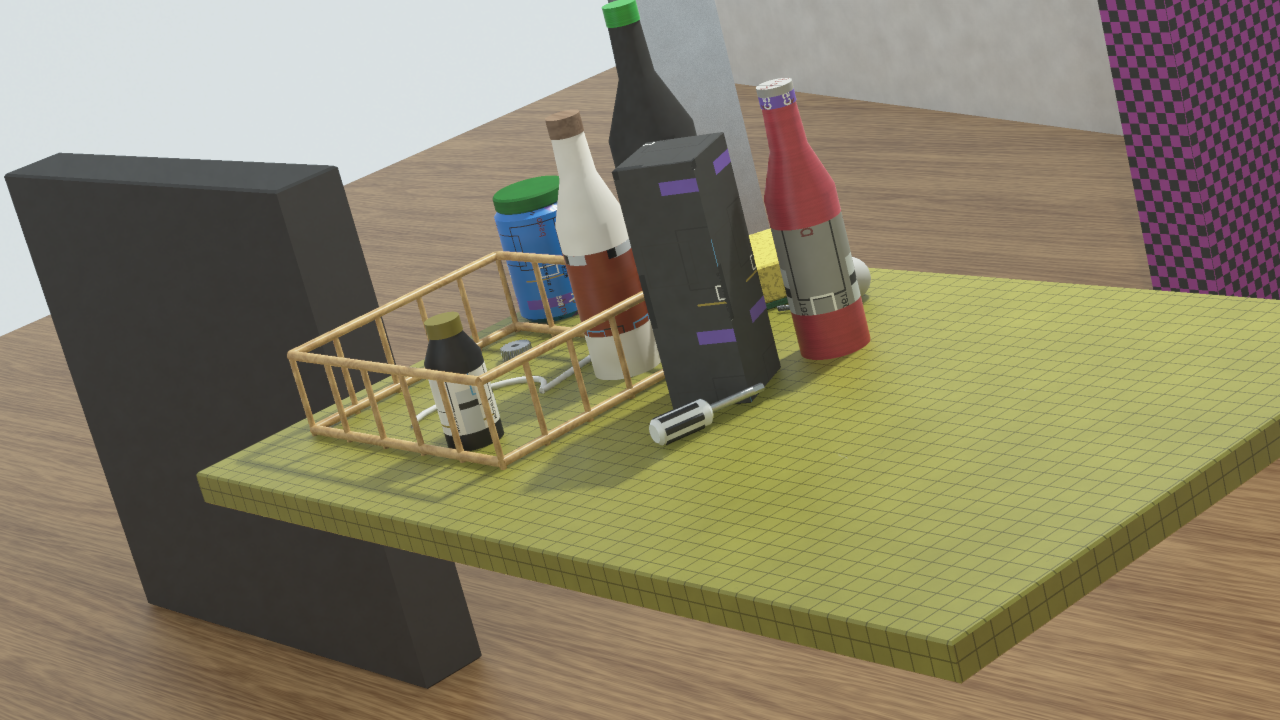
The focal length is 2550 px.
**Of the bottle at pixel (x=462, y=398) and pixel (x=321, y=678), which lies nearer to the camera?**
bottle at pixel (x=462, y=398)

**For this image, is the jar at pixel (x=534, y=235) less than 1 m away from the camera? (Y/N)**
N.

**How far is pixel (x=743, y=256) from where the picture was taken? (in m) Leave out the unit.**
2.08

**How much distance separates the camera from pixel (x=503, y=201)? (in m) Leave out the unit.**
2.38

